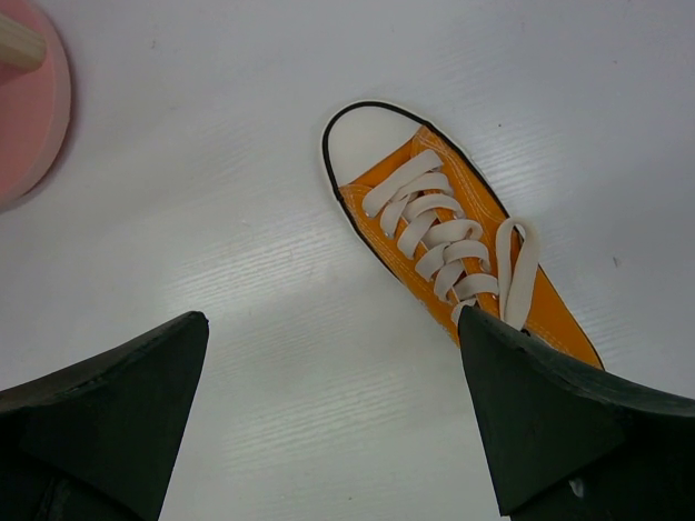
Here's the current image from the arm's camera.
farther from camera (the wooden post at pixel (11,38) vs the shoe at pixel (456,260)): wooden post
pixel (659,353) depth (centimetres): 28
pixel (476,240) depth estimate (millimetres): 241
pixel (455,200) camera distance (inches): 10
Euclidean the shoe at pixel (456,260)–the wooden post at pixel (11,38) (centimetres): 33
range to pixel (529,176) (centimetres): 29
